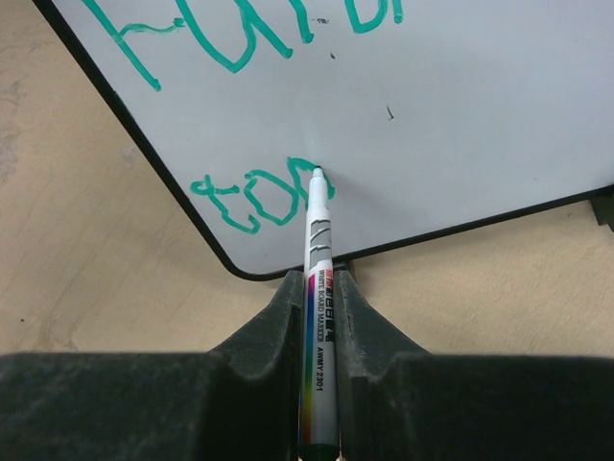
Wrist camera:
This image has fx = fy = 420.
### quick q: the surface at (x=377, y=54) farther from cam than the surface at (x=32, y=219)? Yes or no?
No.

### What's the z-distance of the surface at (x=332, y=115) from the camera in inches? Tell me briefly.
Depth: 7.1 inches.

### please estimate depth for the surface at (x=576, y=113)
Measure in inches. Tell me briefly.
7.2 inches from the camera.

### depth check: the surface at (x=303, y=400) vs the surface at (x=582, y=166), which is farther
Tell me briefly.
Probably the surface at (x=582, y=166).

